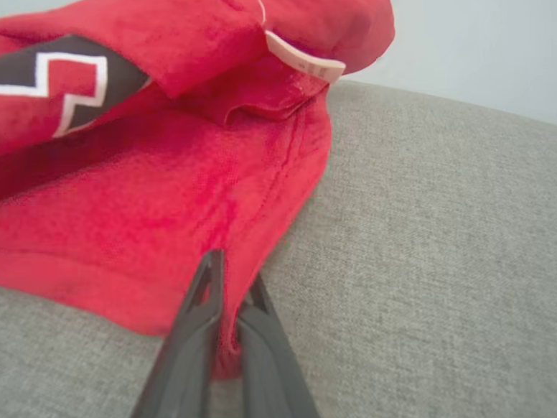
What distance separates the surface at x=217, y=222 from the camera in cm? A rough figure will do.
Answer:
12 cm
Say how far the surface at x=545, y=268 is from the surface at x=69, y=288. (Unit: cm) A rough figure will do.
Answer:
16 cm
How distant is the surface at x=41, y=224 from the surface at x=463, y=396 in cm? A rough figure will do.
Answer:
14 cm
Estimate depth: the surface at x=69, y=288. (Unit: cm) A rough figure will do.
Answer:
10 cm
Please identify which of the surface at x=390, y=223 and the surface at x=41, y=224 is nearest the camera.
Answer:
the surface at x=41, y=224
nearer the camera? the surface at x=418, y=244 or the surface at x=463, y=396
Answer:
the surface at x=463, y=396
Estimate depth: the surface at x=545, y=268. (Unit: cm) A rough figure will do.
Answer:
13 cm
